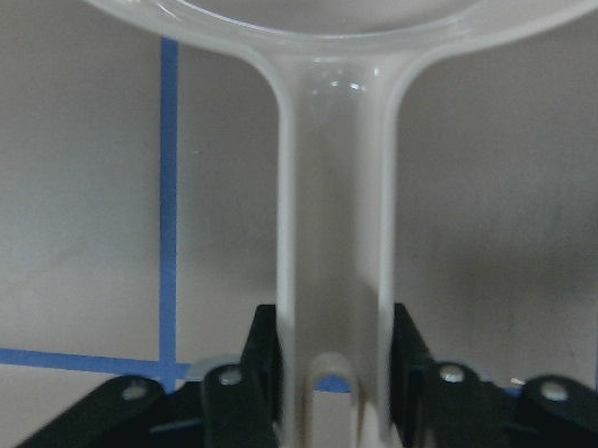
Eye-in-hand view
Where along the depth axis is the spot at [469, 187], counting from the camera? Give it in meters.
0.276 m
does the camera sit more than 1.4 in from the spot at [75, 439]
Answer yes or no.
yes
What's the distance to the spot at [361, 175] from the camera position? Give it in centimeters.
14.6 cm
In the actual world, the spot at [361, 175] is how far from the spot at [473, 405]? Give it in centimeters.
7.0 cm
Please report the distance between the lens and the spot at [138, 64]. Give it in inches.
11.6 in
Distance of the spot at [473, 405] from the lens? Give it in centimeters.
9.6 cm
